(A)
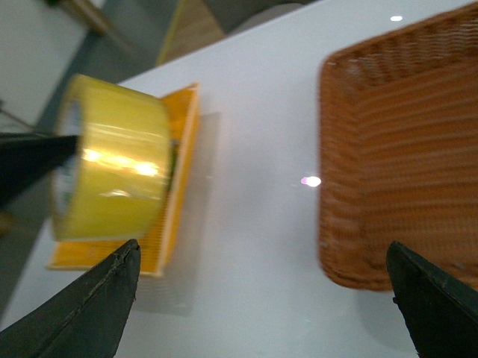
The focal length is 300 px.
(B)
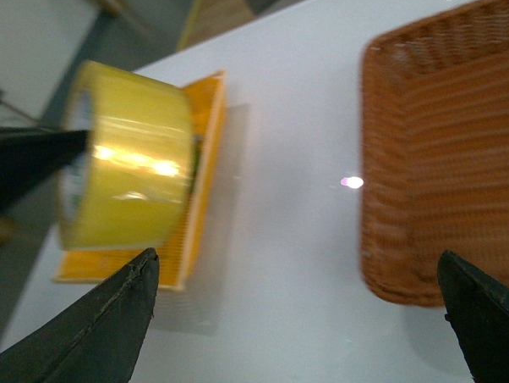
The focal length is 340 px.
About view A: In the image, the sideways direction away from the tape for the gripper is right.
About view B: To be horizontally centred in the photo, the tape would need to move right.
